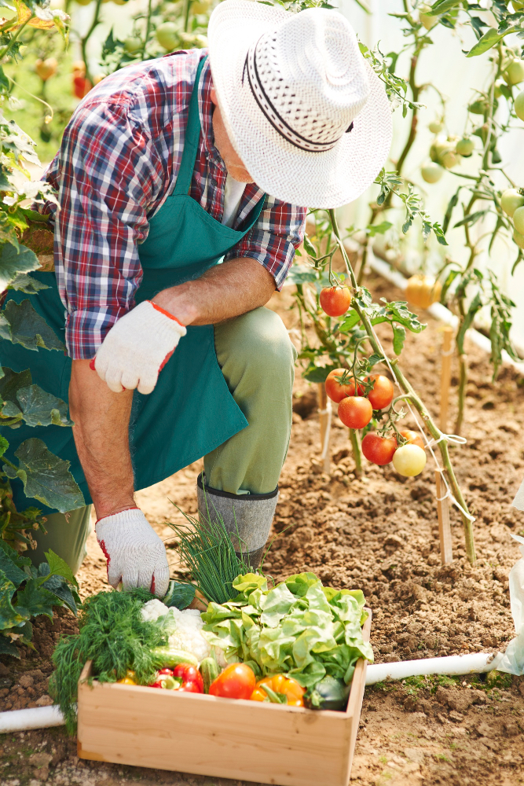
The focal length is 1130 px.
grip width for the gray shoe:
0.11 m
the white garden glove at pixel <137, 348> est. width:
0.10 m
the wooden stake at pixel <445, 376> grip opening:
0.02 m
nearer of the wooden stake at pixel <445, 376> and the green trousers:
the green trousers
